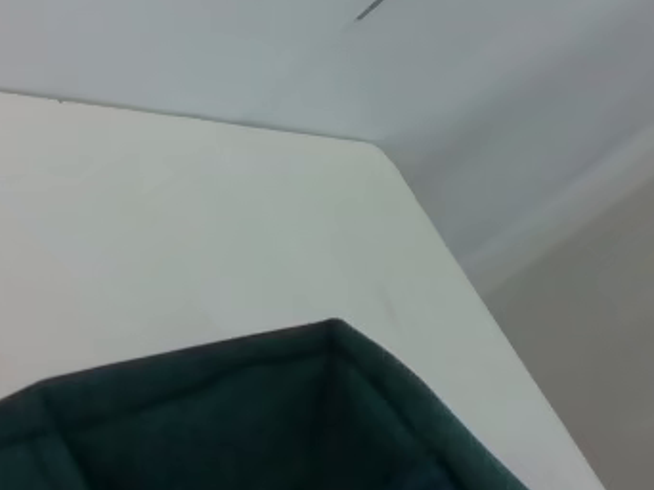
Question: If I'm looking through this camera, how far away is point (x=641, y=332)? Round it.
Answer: 61 in

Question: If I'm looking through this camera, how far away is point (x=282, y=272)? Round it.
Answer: 27 in

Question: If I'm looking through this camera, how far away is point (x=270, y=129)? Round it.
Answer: 31 in

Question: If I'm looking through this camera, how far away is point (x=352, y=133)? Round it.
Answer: 34 in

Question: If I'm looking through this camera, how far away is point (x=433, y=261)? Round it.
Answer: 35 in

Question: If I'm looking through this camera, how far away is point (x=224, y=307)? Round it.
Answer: 24 in

